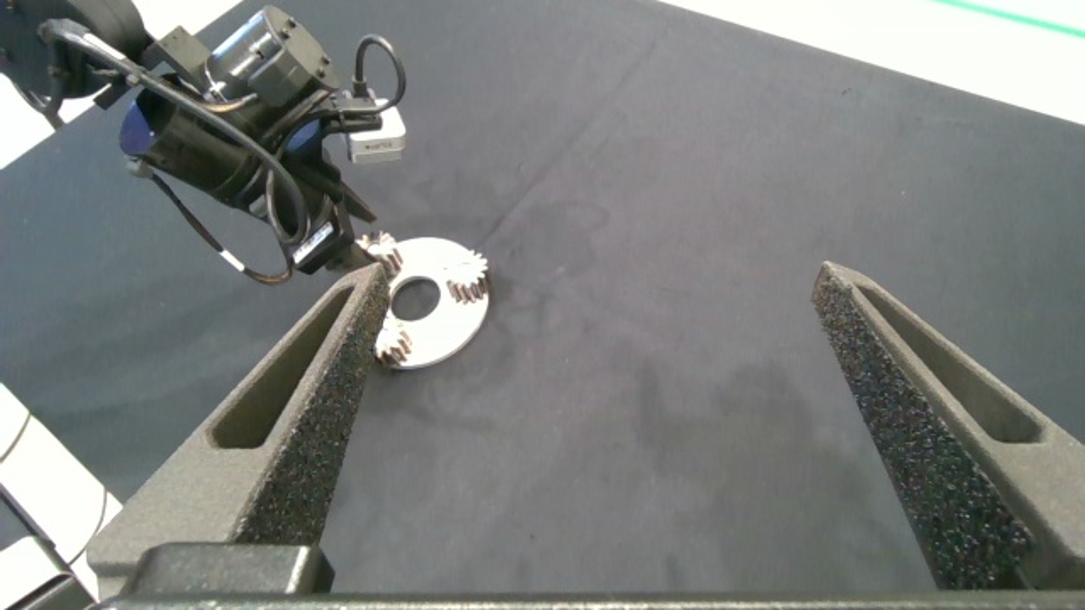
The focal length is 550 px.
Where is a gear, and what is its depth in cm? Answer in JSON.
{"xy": [468, 271], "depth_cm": 50.5}
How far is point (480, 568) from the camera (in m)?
0.405
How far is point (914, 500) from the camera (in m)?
0.089
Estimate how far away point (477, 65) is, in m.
0.691
